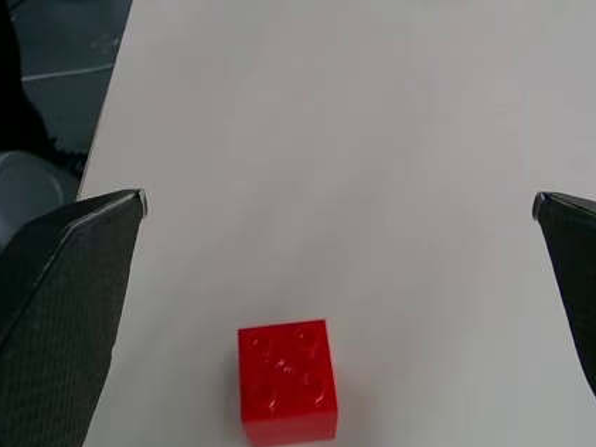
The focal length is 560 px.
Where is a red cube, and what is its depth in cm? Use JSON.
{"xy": [288, 381], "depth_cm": 16.8}
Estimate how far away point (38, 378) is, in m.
0.062
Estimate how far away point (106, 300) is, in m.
0.084
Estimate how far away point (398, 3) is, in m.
0.361
